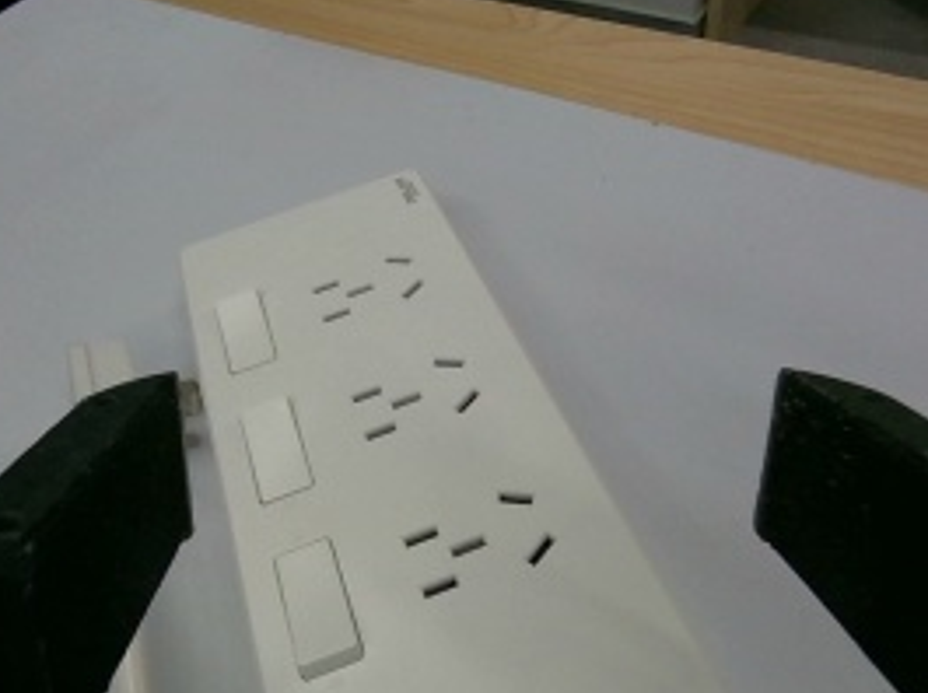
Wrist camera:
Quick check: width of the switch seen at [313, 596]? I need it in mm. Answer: Roughly 13 millimetres
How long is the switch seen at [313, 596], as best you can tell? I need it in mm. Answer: Roughly 28 millimetres
